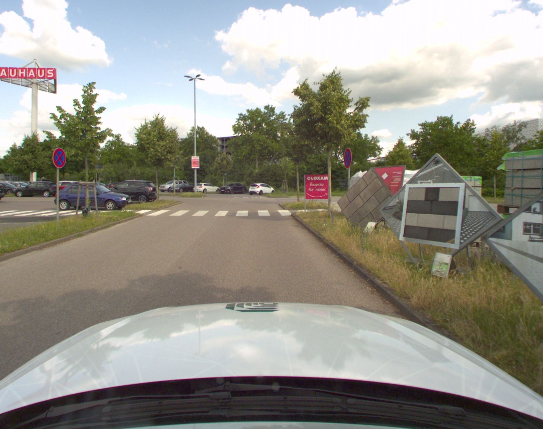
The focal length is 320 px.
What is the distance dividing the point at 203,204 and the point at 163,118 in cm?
588

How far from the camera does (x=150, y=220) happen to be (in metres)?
12.2

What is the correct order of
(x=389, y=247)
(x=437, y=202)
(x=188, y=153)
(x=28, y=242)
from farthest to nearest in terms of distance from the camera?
(x=188, y=153) → (x=28, y=242) → (x=389, y=247) → (x=437, y=202)

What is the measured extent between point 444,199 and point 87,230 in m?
9.00

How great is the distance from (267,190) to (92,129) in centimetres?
3080

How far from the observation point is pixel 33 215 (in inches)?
546

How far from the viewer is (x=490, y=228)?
3193 mm

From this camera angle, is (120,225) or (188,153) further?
(188,153)

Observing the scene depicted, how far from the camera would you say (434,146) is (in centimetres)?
4559

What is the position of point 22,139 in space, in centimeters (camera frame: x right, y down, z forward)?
(-2573, -761, 3078)

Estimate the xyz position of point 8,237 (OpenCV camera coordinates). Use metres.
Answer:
(-6.10, 0.53, 7.09)

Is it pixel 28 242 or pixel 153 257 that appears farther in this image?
pixel 28 242

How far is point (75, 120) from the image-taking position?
31.4 feet

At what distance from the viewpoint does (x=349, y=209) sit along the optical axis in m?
8.33

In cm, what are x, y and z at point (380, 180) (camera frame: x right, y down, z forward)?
(255, -82, 779)

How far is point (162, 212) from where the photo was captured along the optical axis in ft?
49.8

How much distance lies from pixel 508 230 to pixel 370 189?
495cm

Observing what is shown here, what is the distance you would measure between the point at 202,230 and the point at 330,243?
13.8 feet

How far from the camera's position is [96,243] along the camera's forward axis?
25.3 feet

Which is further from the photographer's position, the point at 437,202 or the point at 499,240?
the point at 437,202

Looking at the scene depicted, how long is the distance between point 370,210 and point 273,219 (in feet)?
18.1

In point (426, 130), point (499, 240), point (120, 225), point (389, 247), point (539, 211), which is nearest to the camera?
point (539, 211)

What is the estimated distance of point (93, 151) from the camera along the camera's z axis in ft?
37.4
